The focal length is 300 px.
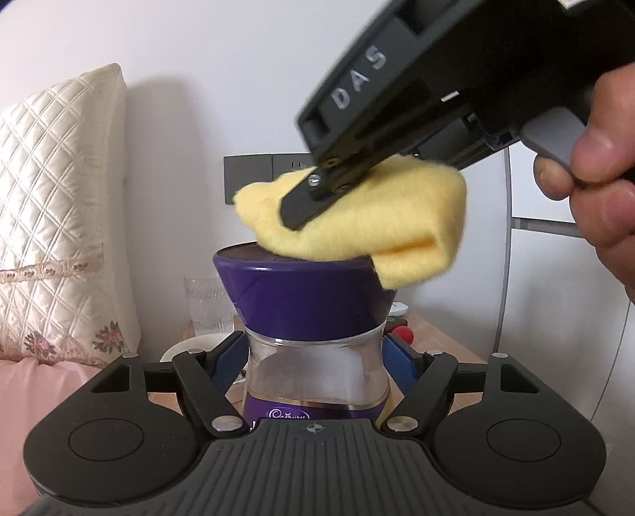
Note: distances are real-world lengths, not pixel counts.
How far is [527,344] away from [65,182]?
3.170 feet

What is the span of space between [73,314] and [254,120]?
1.474 feet

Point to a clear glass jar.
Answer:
(316, 371)

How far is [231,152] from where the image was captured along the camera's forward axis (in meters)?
0.488

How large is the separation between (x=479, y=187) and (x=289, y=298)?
0.642 metres

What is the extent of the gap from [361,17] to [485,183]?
0.470 metres

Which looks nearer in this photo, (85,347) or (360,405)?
(360,405)

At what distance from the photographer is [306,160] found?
515 millimetres

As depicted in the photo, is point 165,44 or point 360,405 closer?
point 360,405

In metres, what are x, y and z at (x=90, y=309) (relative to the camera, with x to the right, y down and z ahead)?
(-0.342, 0.067, 0.356)

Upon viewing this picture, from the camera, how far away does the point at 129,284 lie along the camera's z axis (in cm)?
46.5

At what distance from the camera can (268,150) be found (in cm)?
50.0

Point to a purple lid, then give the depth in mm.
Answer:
(306, 294), 110 mm

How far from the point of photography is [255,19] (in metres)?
0.438

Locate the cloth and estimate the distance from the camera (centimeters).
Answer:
(357, 234), 11.1 centimeters

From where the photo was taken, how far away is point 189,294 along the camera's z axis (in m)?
0.416

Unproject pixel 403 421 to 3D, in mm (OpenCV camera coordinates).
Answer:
(21, 37, 61)

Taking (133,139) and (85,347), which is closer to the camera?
(85,347)

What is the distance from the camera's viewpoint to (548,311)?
502mm

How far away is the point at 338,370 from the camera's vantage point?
119 millimetres
